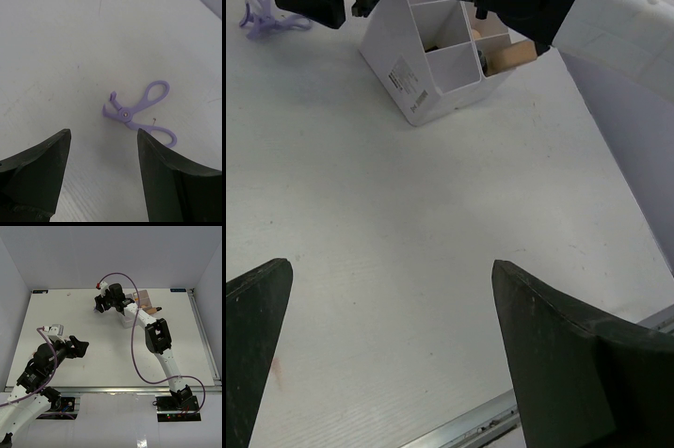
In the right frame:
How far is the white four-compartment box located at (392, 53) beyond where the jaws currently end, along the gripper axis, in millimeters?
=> Looks like 392 millimeters.
